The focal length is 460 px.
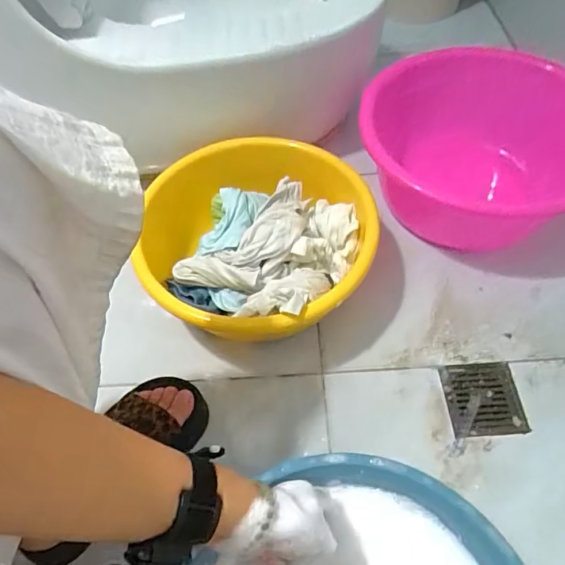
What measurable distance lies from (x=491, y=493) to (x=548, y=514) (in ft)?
0.205

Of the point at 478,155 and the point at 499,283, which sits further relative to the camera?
the point at 478,155

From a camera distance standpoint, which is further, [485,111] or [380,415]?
[485,111]

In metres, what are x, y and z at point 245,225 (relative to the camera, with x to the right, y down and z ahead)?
(-0.055, -0.085, 0.683)

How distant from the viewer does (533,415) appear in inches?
23.77

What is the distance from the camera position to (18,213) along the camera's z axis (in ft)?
0.884

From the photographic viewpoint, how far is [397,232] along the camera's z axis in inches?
30.33

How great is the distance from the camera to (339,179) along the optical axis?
70.4 centimetres

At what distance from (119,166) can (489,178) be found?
0.701 meters

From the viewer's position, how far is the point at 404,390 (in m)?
0.638

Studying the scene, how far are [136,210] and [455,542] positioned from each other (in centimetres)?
44.4

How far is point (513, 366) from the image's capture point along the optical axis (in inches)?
25.48

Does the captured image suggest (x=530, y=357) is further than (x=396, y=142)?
No

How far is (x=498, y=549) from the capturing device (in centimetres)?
43.1

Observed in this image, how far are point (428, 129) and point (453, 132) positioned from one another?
0.043 m

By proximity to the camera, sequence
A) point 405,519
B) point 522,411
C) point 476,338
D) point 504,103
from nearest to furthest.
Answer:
point 405,519 < point 522,411 < point 476,338 < point 504,103

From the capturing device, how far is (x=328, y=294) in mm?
575

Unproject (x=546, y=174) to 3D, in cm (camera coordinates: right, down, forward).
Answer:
(46.3, -18.9, 80.2)

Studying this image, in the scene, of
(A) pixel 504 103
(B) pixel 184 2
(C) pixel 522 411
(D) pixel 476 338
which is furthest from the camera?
(B) pixel 184 2

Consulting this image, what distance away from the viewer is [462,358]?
0.659 metres

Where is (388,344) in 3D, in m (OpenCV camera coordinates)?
(0.155, 0.090, 0.670)

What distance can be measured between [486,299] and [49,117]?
2.045 feet

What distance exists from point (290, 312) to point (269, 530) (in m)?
0.250
